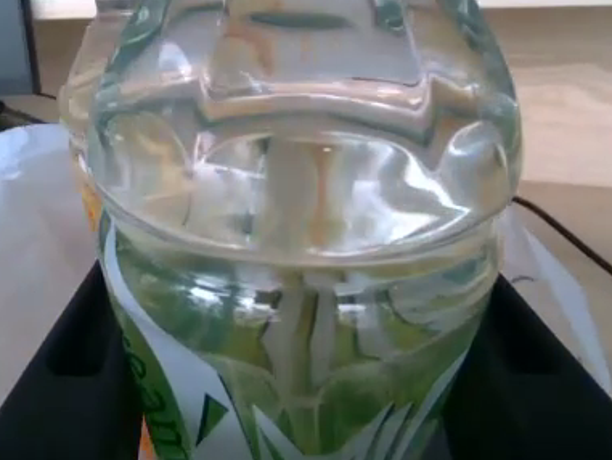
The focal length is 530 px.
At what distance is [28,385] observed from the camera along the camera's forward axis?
0.238 ft

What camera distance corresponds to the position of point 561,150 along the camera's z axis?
0.457 m

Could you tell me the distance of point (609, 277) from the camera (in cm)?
34.9

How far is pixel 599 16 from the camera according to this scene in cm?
41.0

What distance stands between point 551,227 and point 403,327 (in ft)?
1.218

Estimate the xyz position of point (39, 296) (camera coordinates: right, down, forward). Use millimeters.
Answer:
(-96, 24, 180)

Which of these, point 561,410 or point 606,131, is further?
point 606,131

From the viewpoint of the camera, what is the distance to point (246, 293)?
0.069 metres

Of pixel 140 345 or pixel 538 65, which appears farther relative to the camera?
pixel 538 65

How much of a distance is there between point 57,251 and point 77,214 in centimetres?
1.5

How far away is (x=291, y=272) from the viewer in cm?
6.8

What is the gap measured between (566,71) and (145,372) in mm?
440

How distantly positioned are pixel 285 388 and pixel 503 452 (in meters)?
0.031

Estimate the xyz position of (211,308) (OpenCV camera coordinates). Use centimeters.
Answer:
(-1.3, 1.1, 7.0)

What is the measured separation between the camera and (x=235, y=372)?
73 millimetres

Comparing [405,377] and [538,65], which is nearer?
[405,377]

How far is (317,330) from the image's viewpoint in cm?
7.1

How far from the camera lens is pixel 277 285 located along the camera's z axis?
0.226 ft

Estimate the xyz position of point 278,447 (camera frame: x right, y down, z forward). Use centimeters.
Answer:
(-0.4, 3.3, 7.9)

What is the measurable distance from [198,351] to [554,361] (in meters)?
0.054
